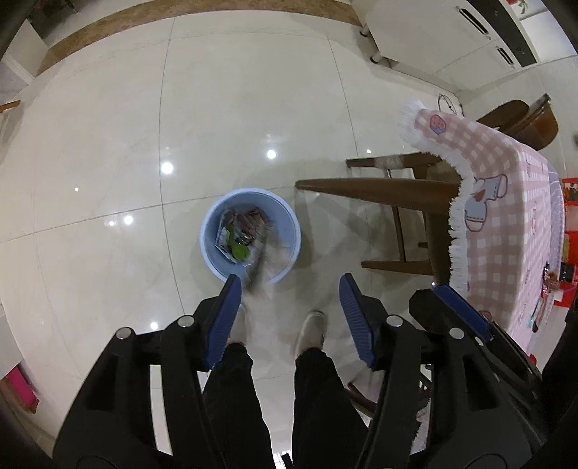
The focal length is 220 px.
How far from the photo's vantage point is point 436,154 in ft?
0.94

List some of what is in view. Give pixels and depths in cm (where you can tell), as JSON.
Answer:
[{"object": "light blue bin", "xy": [250, 235], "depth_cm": 70.7}, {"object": "white cabinet", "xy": [426, 36]}, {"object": "pink checked cloth", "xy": [506, 217]}]

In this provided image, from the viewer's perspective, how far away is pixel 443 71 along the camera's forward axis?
88.9 cm

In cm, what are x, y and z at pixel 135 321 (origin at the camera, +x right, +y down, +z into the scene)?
(-60.5, 39.1, 64.8)

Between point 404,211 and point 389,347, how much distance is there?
1026 mm

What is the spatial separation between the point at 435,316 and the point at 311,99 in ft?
3.07

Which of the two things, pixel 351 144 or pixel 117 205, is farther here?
pixel 351 144

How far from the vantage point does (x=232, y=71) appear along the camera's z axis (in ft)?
2.43

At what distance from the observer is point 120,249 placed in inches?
25.19

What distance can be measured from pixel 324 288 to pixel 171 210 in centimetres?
65.2

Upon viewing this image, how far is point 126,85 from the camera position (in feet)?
2.01

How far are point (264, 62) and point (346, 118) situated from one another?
437mm

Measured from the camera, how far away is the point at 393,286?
959 millimetres

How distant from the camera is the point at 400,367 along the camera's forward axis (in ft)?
0.19

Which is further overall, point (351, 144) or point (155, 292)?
point (351, 144)

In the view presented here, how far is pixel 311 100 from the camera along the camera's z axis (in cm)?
83.3

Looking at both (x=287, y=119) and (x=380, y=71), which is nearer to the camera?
(x=287, y=119)

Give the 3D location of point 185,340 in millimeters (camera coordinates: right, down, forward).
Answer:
(-41, 47, 71)
